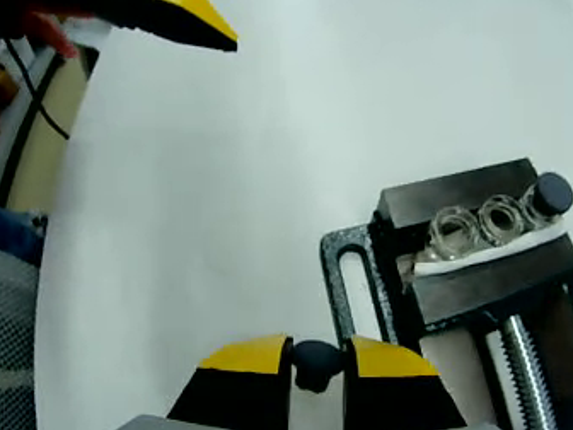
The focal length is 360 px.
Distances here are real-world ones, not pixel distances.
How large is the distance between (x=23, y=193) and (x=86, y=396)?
55.94 inches

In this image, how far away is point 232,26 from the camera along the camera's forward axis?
298mm

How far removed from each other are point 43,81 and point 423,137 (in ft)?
6.46

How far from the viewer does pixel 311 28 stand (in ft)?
0.92

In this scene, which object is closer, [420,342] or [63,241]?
[420,342]

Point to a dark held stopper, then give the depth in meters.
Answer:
(318,360), 0.115 meters

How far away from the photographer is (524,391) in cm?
10.5

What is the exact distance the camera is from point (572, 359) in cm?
11.3

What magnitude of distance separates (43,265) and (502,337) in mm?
260

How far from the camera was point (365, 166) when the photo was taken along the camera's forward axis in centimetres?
20.7

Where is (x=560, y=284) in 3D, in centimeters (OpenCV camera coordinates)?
(11.6, 3.4, 12.1)

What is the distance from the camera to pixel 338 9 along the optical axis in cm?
29.3

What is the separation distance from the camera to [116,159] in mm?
235

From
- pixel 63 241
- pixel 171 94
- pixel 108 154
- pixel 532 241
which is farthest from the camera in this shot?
pixel 171 94

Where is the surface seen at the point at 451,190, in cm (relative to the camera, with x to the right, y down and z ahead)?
(7.1, -0.9, 14.4)

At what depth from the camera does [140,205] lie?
213 millimetres

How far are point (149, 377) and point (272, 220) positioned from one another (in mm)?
108

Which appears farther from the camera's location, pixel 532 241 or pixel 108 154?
pixel 108 154
